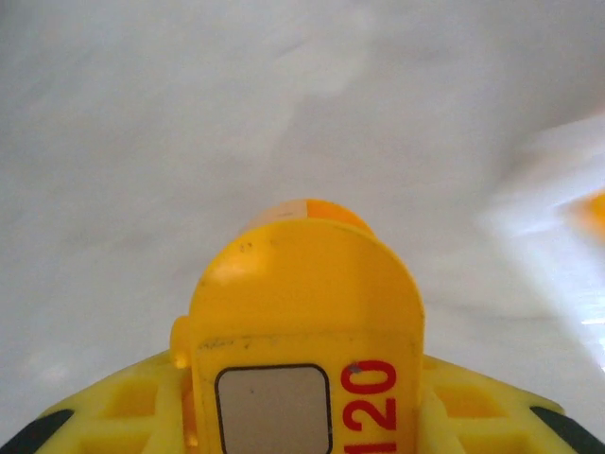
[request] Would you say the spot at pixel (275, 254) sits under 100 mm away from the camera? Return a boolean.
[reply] True
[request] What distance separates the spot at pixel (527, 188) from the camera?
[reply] Around 19.5 cm.
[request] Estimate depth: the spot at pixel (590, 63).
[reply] 19.9 cm or so.
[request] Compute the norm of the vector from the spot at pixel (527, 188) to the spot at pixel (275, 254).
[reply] It's about 18.5 cm.
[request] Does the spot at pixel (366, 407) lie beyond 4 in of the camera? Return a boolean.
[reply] False
